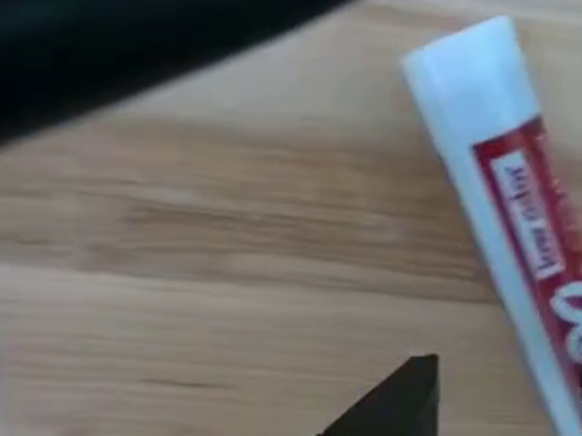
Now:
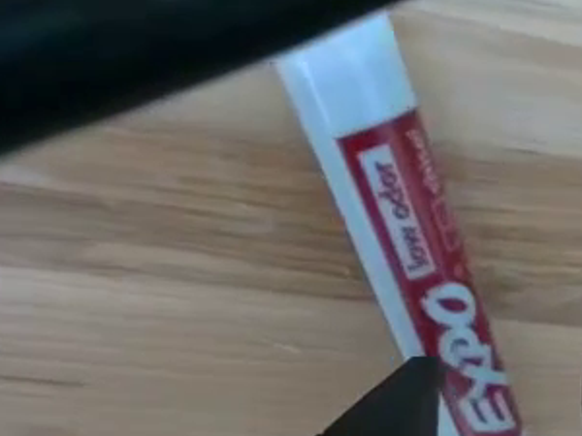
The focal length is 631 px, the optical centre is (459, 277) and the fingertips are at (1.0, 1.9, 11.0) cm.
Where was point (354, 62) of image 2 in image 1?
[481, 73]
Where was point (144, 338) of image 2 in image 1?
[282, 343]
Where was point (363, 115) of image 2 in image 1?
[493, 122]
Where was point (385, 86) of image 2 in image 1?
[512, 94]
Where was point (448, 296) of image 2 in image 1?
[574, 294]
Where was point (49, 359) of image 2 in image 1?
[197, 363]
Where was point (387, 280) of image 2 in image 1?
[514, 280]
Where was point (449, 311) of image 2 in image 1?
[575, 308]
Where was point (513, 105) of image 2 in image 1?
out of view
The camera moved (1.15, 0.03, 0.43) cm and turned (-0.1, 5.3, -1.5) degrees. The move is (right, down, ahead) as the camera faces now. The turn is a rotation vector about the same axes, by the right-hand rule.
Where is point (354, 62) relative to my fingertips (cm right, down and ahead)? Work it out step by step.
Match in image 1: (481, 73)
Lens distortion: small
Corrected for the turn = (481, 73) rotated by (0.1, -5.3, 1.5) degrees = (428, 72)
Disparity in x = 428 - 354 = 74 px
Pixels from centre = 428 - 459 = -31 px
Depth = (focal length · move right - pixels from centre · move ahead) / disparity = (631 · 1.15 - (-31) · 0.43) / 74 = (725.65 - (-13.33)) / 74 = 738.98 / 74 = 10.0 cm
Right of the camera = (x - centre x) · depth / focal length = (354 - 459) · 10.0 / 631 = -1.7 cm
Down from the camera = (y - centre y) · depth / focal length = (62 - 277) · 10.0 / 631 = -3.4 cm
From the fingertips = (right, down, depth) - fingertips = (-1.7, -3.4, 10.0) - (1.0, 1.9, 11.0) = (-2.7, -5.3, -1.0) cm
Between the fingers? no
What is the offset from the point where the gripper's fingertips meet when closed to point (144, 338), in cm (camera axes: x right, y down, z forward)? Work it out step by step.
Match in image 1: (282, 343)
Lens distortion: small
Corrected for the turn = (282, 343) rotated by (0.1, -5.3, 1.5) degrees = (215, 338)
Disparity in x = 215 - 144 = 71 px
Pixels from centre = 215 - 459 = -244 px
Depth = (focal length · move right - pixels from centre · move ahead) / disparity = (631 · 1.15 - (-244) · 0.43) / 71 = (725.65 - (-104.92)) / 71 = 830.57 / 71 = 11.7 cm
Right of the camera = (x - centre x) · depth / focal length = (144 - 459) · 11.7 / 631 = -5.8 cm
Down from the camera = (y - centre y) · depth / focal length = (338 - 277) · 11.7 / 631 = 1.1 cm
From the fingertips = (right, down, depth) - fingertips = (-5.8, 1.1, 11.7) - (1.0, 1.9, 11.0) = (-6.8, -0.8, 0.7) cm
Between the fingers? no
